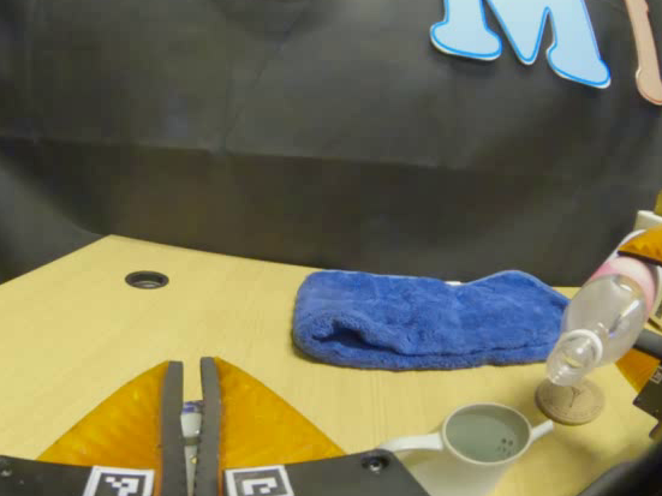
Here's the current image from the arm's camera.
distance camera the spot at (220, 4)
[A] 10.2 inches [B] 18.3 inches
Answer: B
Kindly provide the distance between the spot at (315, 103) and the spot at (304, 193).
[A] 3.8 inches [B] 14.6 inches [C] 6.0 inches [D] 9.4 inches
Answer: C
Give me the range from the camera to the spot at (304, 193).
[A] 22.5 inches [B] 60.3 inches [C] 13.7 inches [D] 36.8 inches
Answer: A
How far does the spot at (326, 234) sit from the spot at (149, 103)?
[A] 6.9 inches [B] 14.3 inches [C] 10.0 inches [D] 4.8 inches
Answer: B
Camera distance of the spot at (149, 103)?
[A] 36.9 inches [B] 20.0 inches
Answer: B
Estimate the real-world distance between the spot at (220, 4) and the spot at (317, 148).
[A] 11.9 inches [B] 22.5 inches [C] 6.3 inches
Answer: A
